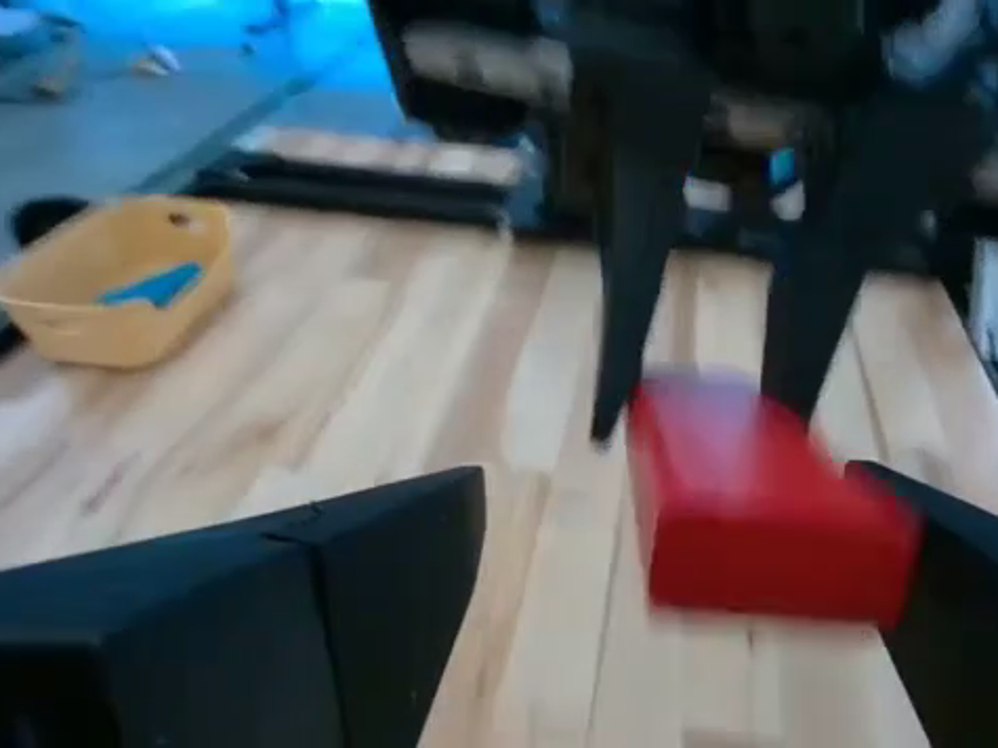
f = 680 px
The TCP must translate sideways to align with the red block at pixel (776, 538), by 0.4 inches right.
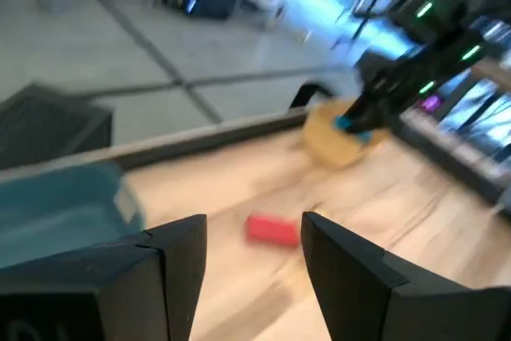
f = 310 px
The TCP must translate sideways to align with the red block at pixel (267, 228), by 1.4 inches right.
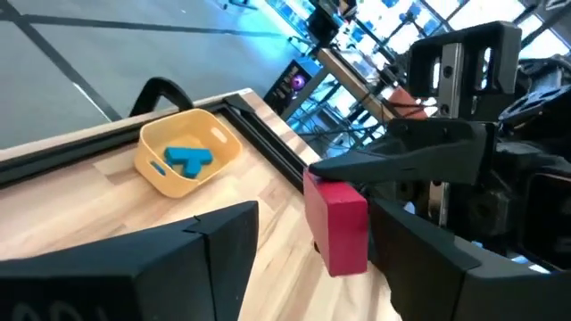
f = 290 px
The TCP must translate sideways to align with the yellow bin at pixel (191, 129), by 6.9 inches left.
